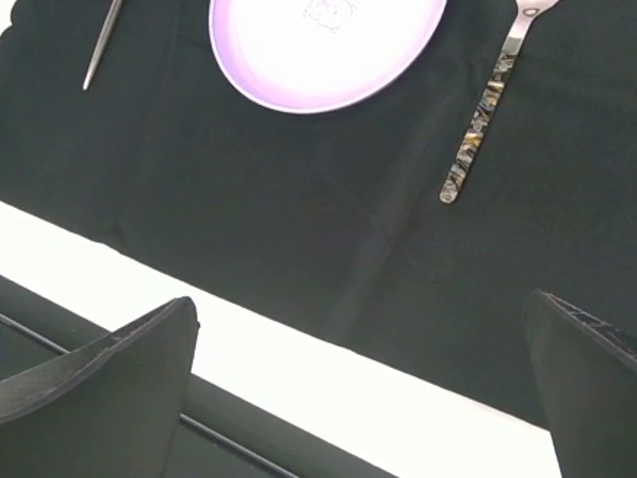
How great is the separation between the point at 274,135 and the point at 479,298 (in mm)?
206

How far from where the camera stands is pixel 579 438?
0.109 meters

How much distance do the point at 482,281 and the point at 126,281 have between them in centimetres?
29.6

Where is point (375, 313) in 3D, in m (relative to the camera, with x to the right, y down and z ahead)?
(0.040, 0.052, 0.398)

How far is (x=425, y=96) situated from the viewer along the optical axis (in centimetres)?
41.2

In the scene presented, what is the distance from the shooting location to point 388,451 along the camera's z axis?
1.252ft

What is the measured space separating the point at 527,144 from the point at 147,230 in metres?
0.313

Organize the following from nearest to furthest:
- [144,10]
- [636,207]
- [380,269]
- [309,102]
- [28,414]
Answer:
[28,414] < [636,207] < [380,269] < [309,102] < [144,10]

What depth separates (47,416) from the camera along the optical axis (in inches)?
3.31

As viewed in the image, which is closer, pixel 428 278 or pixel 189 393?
pixel 428 278

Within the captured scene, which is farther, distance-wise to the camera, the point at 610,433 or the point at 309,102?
the point at 309,102

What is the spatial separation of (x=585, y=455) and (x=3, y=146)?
60.9 cm

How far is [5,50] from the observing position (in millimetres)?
606

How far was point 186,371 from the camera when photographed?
14.5 cm

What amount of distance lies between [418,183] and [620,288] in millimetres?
150

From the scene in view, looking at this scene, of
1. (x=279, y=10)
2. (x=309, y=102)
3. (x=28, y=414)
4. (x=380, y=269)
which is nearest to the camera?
(x=28, y=414)

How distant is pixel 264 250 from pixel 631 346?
0.357m

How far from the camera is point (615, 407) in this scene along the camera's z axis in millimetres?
93

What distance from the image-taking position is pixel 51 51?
57.8 centimetres

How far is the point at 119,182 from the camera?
51.1 centimetres

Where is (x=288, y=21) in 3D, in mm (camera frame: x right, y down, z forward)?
(-24, -179, 468)

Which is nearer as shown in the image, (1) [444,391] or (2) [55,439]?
(2) [55,439]

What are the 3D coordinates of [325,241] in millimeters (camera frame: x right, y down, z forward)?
(6, 2, 423)
